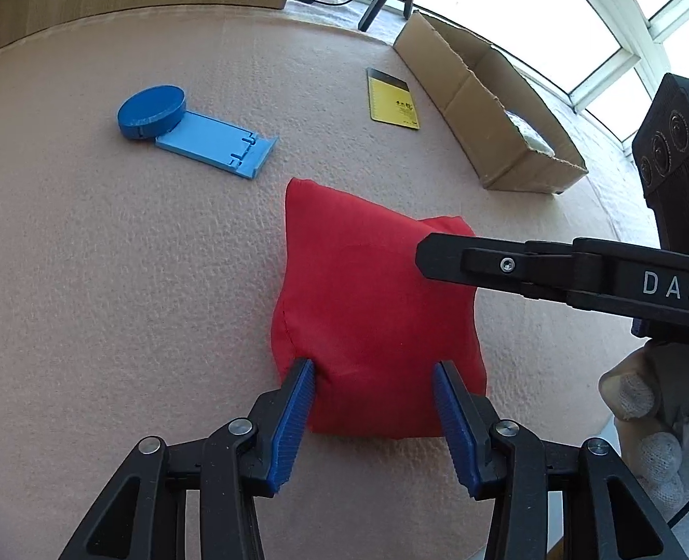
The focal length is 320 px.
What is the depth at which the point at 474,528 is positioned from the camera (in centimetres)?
15.5

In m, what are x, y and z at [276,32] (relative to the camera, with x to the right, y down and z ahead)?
(-0.089, -0.295, 0.295)

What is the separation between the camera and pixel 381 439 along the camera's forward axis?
0.163 m

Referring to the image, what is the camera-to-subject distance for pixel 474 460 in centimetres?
6.5

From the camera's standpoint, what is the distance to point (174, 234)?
6.57 inches

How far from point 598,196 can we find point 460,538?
683mm

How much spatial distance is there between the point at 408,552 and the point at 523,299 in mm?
224

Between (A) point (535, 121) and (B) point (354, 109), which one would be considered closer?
(B) point (354, 109)

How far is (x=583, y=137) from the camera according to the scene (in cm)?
69.4

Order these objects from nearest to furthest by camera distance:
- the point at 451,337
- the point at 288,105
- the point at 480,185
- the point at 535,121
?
the point at 451,337 < the point at 288,105 < the point at 480,185 < the point at 535,121

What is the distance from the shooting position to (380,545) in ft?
0.442

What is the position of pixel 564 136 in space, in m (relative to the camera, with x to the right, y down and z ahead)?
(0.309, -0.208, 0.347)

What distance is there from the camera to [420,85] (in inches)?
13.87

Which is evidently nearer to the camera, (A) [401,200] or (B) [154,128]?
(B) [154,128]

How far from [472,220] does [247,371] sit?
0.751 feet

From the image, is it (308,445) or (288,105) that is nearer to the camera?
(308,445)

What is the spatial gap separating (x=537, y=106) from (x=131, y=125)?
506 mm

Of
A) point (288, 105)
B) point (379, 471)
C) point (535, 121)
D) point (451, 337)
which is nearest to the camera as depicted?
point (451, 337)

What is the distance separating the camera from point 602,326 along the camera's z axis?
303mm

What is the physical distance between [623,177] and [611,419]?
1057mm

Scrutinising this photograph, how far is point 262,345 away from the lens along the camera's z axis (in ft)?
0.528

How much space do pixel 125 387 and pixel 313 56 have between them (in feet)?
1.151

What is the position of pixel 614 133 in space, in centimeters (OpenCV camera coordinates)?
(132.9, -75.2, 105.4)
